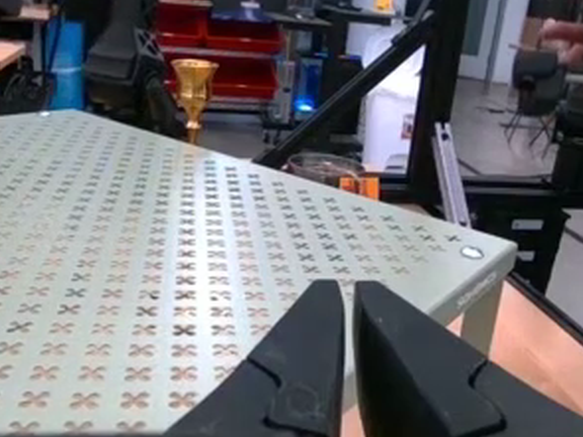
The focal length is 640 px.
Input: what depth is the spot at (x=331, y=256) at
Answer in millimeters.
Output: 243 mm
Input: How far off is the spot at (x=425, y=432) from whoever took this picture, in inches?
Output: 2.7 in
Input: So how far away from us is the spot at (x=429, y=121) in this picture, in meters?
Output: 0.798 m
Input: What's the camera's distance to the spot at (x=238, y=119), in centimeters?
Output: 469.9 cm
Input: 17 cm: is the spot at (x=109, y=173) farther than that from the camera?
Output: yes
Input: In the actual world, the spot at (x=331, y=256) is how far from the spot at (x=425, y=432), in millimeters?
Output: 176 mm
